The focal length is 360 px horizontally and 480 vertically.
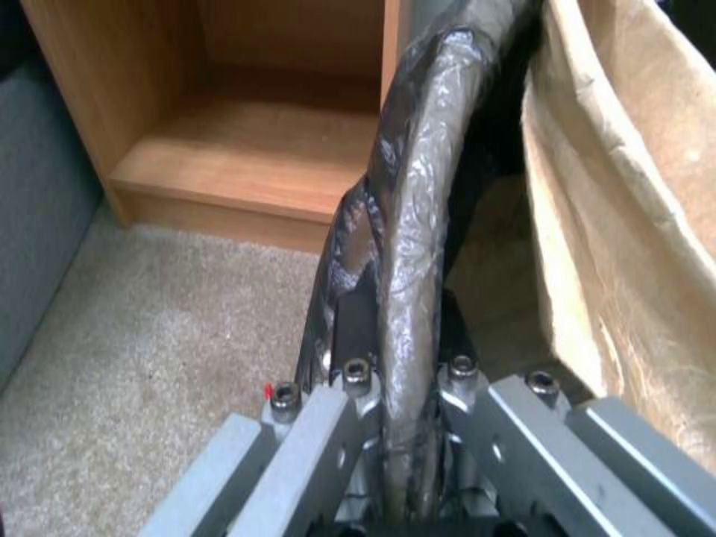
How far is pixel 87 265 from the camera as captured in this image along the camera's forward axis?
1.646ft

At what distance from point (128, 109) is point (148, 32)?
95 millimetres

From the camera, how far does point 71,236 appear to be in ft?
1.645

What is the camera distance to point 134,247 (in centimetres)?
52.1

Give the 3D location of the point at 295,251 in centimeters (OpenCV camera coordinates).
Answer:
(-8.9, -1.8, 52.2)

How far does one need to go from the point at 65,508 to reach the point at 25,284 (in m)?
0.201

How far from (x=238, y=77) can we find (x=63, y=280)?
0.370 metres

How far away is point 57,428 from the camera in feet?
1.267

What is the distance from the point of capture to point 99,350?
1.423 feet

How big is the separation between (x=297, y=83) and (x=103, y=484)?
0.523 metres

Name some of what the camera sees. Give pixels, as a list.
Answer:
- paper bag (634,224)

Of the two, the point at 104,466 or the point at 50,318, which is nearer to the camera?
the point at 104,466

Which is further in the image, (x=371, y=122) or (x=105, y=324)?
(x=371, y=122)

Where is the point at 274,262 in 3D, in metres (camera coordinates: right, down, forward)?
(-0.117, -0.007, 0.510)

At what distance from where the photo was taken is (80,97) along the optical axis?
455 mm

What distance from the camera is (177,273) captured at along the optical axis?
0.495 meters

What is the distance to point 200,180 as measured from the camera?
0.505m
